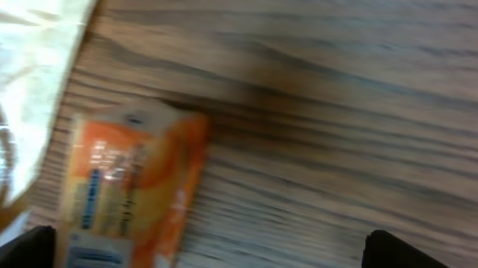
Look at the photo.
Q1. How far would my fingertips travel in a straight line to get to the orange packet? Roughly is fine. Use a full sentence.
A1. From the end effector fingertips to the orange packet it is 36 millimetres.

